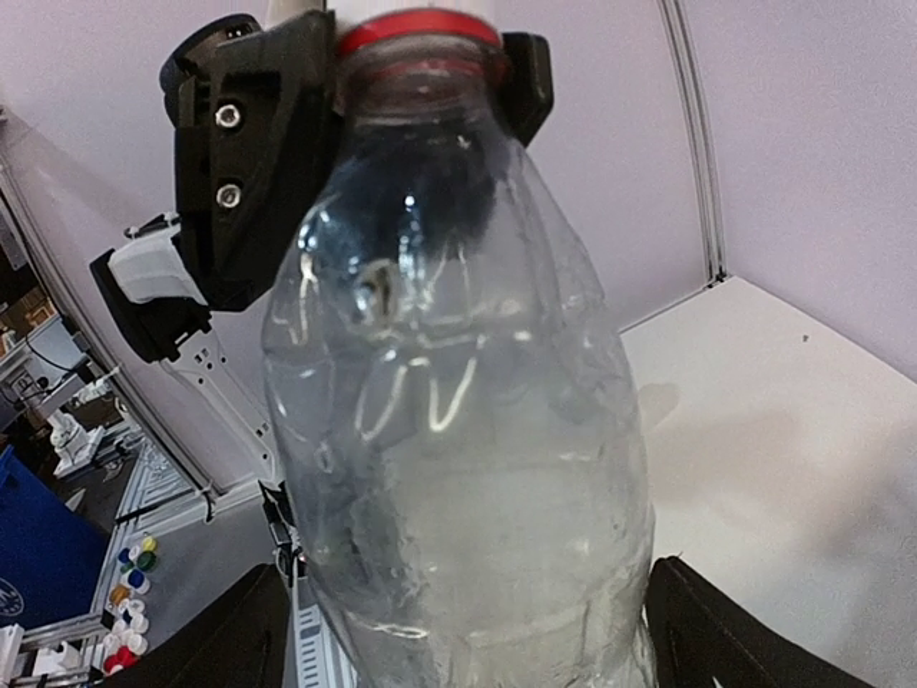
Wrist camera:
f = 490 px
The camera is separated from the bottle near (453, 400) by 5.8 centimeters.
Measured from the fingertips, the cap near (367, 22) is 10.7 centimeters away.
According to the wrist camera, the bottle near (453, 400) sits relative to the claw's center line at 5.6 centimeters up.
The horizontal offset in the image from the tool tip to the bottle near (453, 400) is 0.2 centimeters to the left.
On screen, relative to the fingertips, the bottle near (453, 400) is higher.
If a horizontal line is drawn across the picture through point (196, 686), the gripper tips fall above it.
